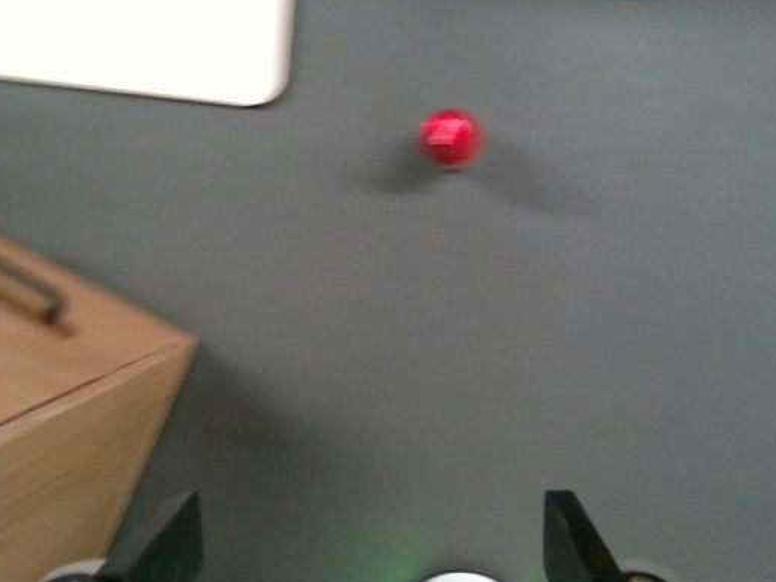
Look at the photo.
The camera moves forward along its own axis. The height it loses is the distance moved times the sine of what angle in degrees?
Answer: 77
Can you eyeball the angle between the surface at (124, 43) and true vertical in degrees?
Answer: 89
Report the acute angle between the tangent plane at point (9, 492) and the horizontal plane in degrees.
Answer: 85
